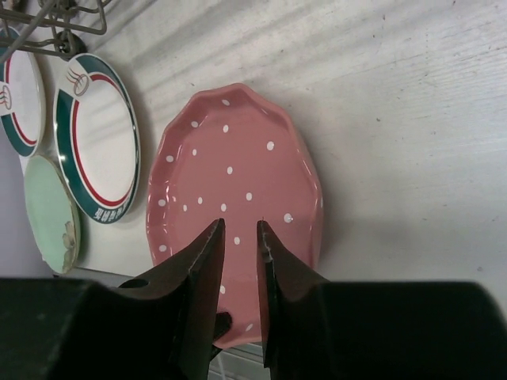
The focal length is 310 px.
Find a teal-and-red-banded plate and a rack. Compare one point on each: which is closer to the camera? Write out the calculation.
Teal-and-red-banded plate: at (93, 118), depth ~ 39.0 cm
Rack: at (55, 15), depth ~ 34.8 cm
Comparison: 34.8 < 39.0
Closer to the camera: rack
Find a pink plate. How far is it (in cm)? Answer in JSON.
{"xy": [233, 161], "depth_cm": 24.9}
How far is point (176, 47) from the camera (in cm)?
28.7
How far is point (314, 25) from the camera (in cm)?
20.5
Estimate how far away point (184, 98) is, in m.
0.292
